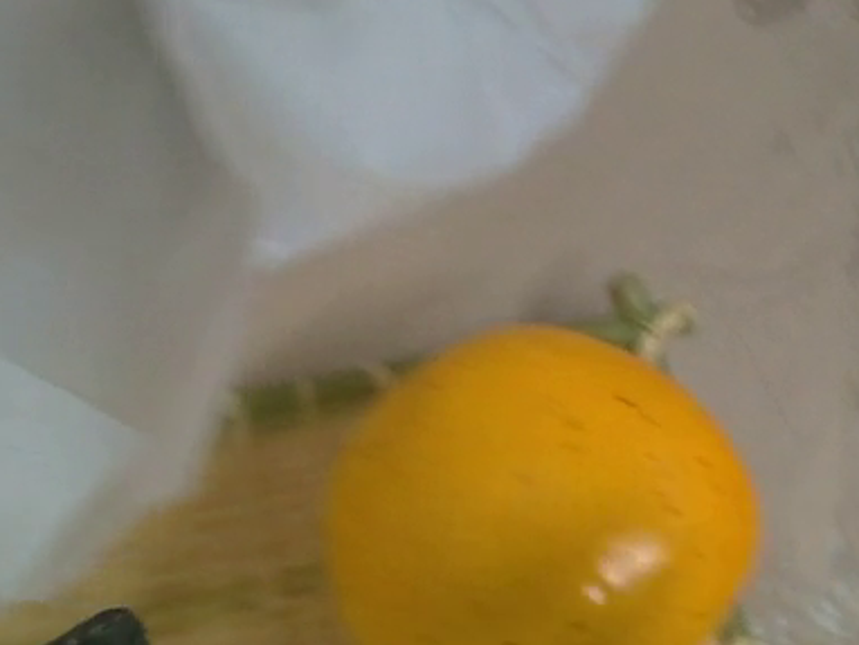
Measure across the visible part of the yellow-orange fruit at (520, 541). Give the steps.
Real size ~ 7.2 cm
Endpoints: (354, 639), (718, 426)
Size in the image = sqrt((718 - 354)**2 + (639 - 426)**2) = 422 px
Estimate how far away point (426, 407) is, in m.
0.150
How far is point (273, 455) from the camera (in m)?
0.202
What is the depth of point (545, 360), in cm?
14.8
